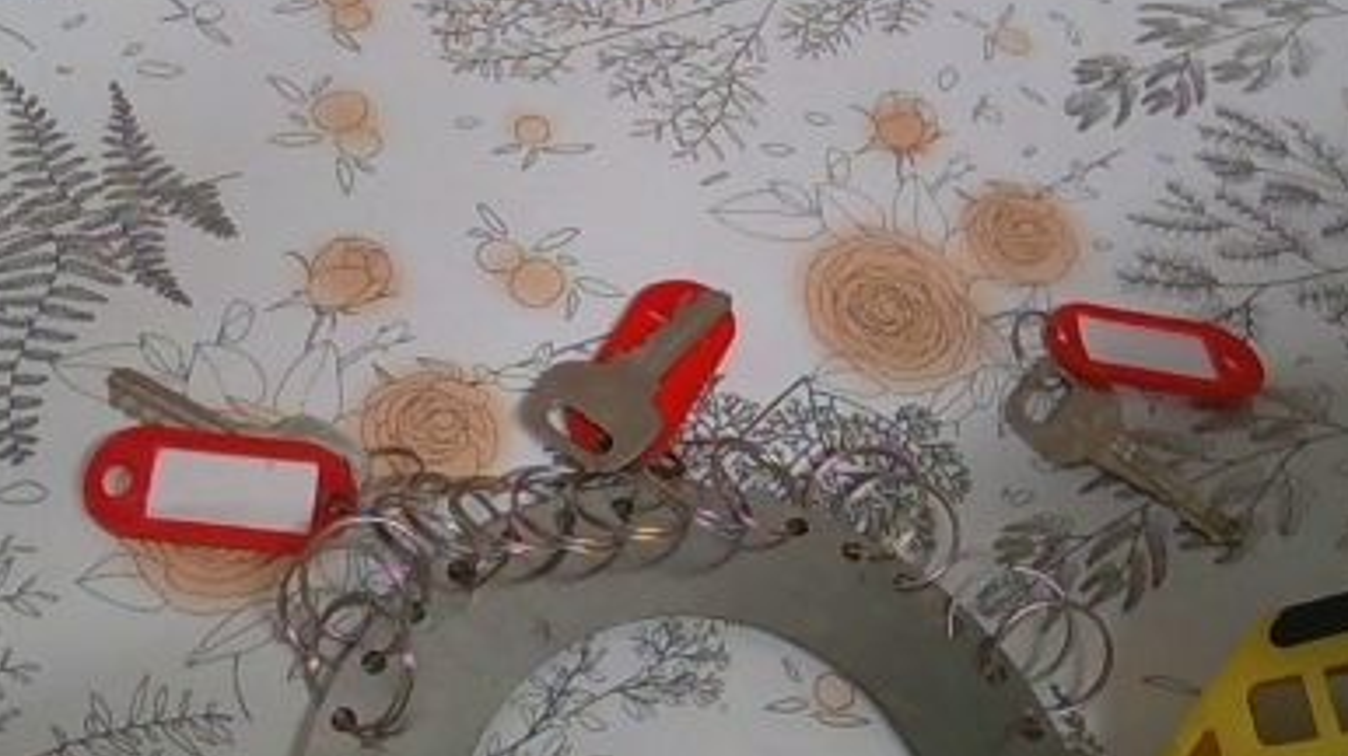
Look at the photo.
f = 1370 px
After rotating this photo by 180 degrees, is the red tag near [649, 309] to the left or right of the red-tagged key near [159, 481]?
=> left
If a cursor that belongs on the red tag near [649, 309] sat on the red-tagged key near [159, 481] instead, which way would it be off, right or left?
=> left
